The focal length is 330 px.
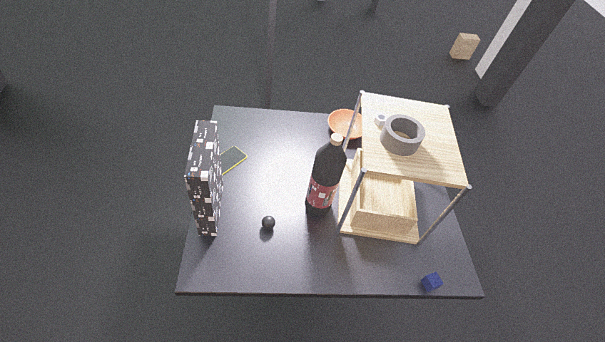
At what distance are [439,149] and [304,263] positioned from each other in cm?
48.7

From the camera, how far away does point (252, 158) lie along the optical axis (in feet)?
3.855

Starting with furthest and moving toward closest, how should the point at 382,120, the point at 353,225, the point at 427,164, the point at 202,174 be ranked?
the point at 353,225 → the point at 382,120 → the point at 427,164 → the point at 202,174

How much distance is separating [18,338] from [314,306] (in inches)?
54.42

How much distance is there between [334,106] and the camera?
2.822 metres

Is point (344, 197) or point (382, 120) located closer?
point (382, 120)

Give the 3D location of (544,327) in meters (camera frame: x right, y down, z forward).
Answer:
(1.347, 0.873, 1.853)

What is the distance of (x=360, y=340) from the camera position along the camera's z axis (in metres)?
1.691

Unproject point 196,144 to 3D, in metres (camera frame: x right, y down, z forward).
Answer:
(-0.259, -0.066, 0.814)

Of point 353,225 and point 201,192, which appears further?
point 353,225

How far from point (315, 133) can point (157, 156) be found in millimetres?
1421

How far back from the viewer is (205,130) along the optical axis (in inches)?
33.34

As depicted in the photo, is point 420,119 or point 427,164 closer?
point 427,164

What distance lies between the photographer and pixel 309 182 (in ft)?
3.240

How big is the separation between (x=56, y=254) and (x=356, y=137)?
1.702 metres

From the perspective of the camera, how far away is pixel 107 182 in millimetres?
2088

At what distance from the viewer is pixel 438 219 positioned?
91.6cm

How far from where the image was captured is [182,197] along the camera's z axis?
2.085 meters

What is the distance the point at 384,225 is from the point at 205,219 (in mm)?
528

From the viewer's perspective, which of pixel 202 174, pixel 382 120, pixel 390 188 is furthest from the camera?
pixel 390 188

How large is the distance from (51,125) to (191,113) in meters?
0.939

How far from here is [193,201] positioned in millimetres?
828

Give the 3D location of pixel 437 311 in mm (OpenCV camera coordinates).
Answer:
(746, 778, 1834)
